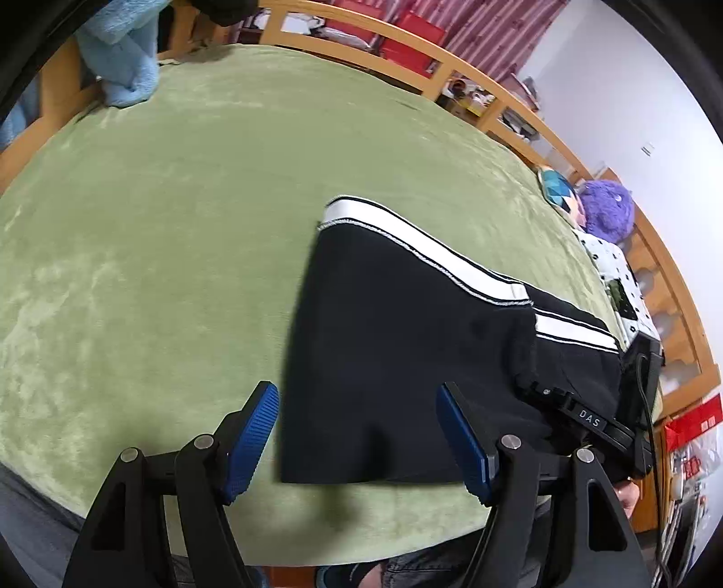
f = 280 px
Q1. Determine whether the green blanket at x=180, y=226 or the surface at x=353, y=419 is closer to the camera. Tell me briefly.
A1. the surface at x=353, y=419

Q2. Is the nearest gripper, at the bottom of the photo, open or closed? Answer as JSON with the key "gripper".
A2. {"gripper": "open"}

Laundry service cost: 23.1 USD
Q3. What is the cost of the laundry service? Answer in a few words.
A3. 23.1 USD

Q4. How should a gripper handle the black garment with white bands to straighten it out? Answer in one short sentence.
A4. Pinch the fabric gently by its edges and pull it slowly until it lies flat.

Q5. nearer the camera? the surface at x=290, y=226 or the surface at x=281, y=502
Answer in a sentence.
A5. The surface at x=281, y=502 is in front.

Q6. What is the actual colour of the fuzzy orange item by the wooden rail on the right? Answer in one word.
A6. Purple

